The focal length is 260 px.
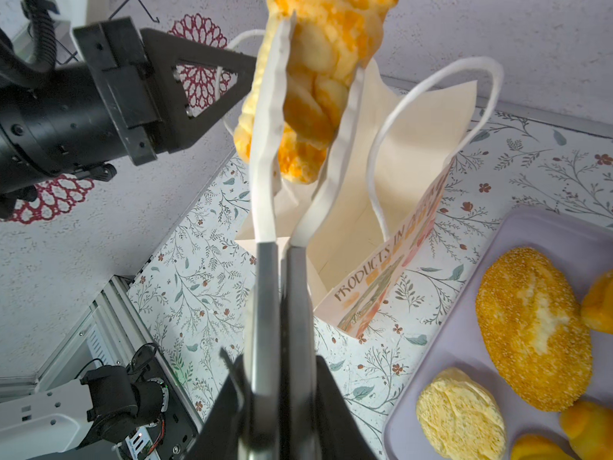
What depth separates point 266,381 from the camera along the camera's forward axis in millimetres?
69

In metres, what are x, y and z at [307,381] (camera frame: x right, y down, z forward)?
(0.000, 0.039, 0.072)

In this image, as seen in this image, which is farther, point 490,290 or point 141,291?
point 141,291

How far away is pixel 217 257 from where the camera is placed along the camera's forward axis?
53.8 cm

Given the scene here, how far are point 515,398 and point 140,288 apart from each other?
0.679 meters

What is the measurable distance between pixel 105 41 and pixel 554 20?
551 millimetres

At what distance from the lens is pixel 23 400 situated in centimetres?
27.4

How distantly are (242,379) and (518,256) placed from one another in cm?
40.8

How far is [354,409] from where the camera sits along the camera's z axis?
37.7 centimetres

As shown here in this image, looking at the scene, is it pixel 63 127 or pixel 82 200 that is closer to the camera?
pixel 63 127

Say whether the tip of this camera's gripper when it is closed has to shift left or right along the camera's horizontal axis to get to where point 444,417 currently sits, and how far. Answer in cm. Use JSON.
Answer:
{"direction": "right", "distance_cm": 16.3}

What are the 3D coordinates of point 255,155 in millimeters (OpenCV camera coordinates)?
(-19, -25, 89)

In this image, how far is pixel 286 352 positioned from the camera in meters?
0.075

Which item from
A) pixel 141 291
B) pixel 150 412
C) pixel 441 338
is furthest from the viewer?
pixel 141 291

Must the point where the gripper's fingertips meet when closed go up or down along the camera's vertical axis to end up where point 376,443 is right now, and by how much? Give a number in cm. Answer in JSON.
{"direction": "down", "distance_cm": 21.6}

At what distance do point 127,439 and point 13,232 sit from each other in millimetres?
410

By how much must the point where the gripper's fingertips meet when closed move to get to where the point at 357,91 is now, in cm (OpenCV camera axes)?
(3.2, -10.3, 1.5)

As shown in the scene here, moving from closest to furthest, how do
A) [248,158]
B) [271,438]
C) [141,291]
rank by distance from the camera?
[271,438] → [248,158] → [141,291]

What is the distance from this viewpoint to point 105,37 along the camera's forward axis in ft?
0.379

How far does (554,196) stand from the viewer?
0.411m

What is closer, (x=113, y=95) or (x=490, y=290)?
(x=113, y=95)

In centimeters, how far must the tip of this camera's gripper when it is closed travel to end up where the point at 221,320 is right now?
43.1

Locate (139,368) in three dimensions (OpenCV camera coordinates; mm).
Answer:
(-322, 250, 468)

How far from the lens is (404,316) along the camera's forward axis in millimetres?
404

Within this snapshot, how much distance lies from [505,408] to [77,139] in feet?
1.605

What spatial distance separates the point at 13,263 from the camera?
435 mm

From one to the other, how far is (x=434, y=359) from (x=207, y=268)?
42.7 cm
